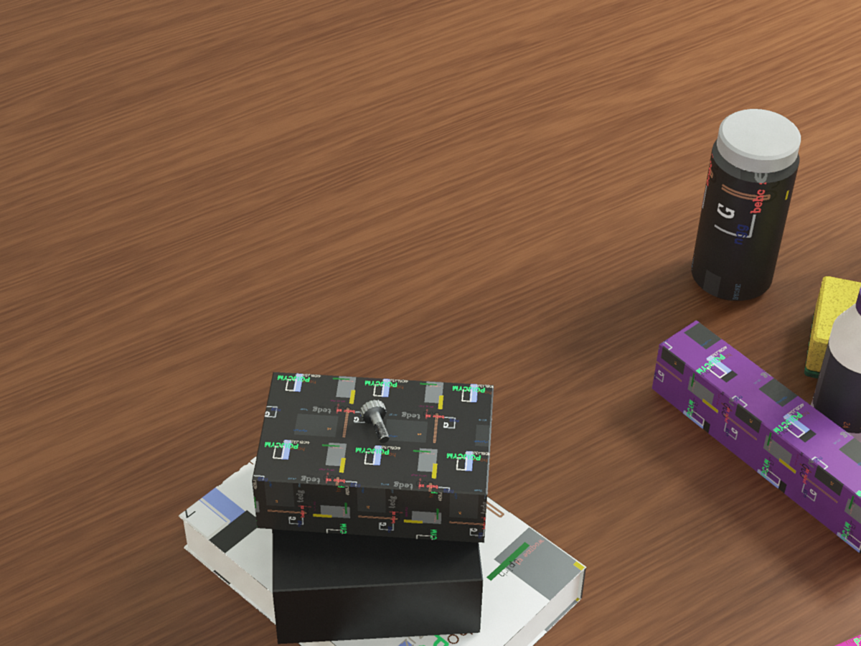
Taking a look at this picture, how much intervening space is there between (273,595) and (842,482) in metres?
0.365

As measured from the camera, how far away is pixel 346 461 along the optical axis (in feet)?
2.866

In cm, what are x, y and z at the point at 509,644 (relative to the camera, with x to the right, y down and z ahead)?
(4.6, 18.9, 91.7)

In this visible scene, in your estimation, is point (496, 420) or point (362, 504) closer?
point (362, 504)

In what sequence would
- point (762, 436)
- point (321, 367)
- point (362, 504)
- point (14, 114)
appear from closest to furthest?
point (362, 504), point (762, 436), point (321, 367), point (14, 114)

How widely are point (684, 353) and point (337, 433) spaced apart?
11.13 inches

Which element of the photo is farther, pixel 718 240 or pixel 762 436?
pixel 718 240

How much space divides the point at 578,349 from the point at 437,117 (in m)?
0.287

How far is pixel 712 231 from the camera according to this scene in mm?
1118

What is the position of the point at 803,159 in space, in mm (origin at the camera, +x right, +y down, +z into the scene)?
(305, -133, 1275)

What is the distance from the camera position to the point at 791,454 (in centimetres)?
100.2

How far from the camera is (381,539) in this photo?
0.891 m

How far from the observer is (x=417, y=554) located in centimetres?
88.4

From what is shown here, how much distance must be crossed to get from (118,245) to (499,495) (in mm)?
372

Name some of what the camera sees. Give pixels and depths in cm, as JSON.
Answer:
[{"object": "box", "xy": [367, 475], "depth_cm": 86.7}]

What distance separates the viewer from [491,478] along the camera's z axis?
1035 mm

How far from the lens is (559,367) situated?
110.7 cm

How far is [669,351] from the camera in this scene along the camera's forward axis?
105.6cm
